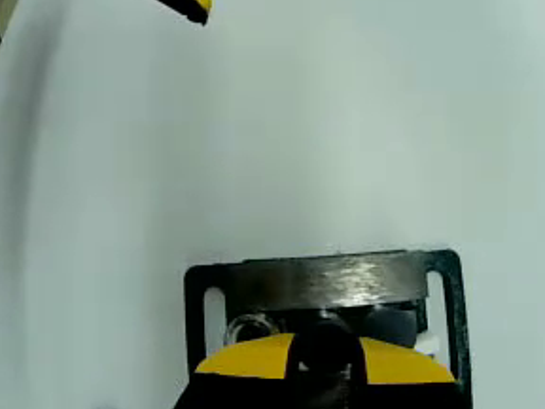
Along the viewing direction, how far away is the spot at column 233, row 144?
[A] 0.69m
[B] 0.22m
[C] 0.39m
[B]
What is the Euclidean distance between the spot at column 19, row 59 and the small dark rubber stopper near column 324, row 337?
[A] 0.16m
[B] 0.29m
[B]
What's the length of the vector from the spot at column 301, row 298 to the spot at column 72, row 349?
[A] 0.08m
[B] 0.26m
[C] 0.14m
[C]
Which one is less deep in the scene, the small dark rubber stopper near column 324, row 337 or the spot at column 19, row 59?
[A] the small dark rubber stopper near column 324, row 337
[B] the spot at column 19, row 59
[A]
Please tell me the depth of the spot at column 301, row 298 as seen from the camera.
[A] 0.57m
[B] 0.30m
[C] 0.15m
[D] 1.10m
[C]
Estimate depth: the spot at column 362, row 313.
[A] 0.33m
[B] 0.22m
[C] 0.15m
[C]
